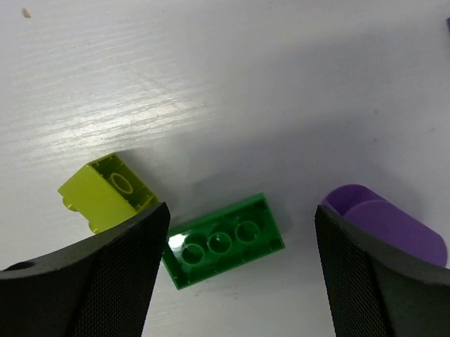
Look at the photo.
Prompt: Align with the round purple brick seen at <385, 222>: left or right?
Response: Looks like right.

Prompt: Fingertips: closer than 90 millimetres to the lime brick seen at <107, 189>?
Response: Yes.

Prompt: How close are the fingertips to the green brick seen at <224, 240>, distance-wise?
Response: About 0.028 metres.

